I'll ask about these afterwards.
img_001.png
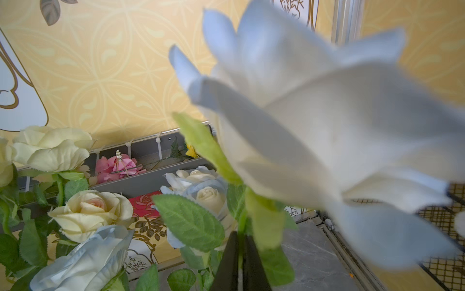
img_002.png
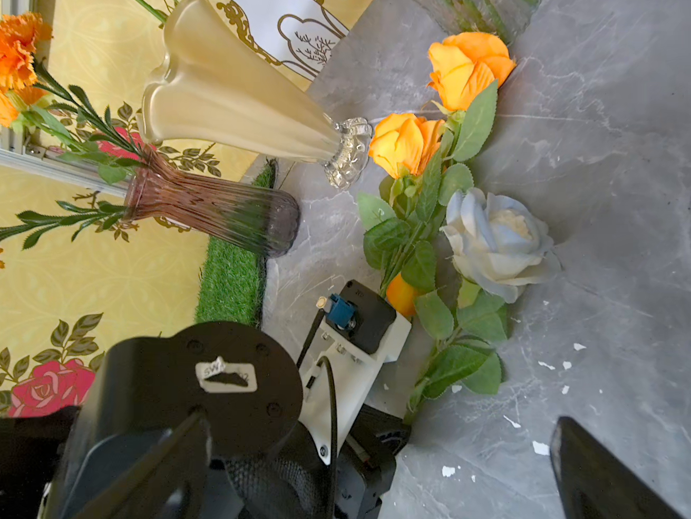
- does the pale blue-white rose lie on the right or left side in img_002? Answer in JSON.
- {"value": "right"}
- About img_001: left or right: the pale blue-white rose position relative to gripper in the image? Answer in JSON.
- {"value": "left"}
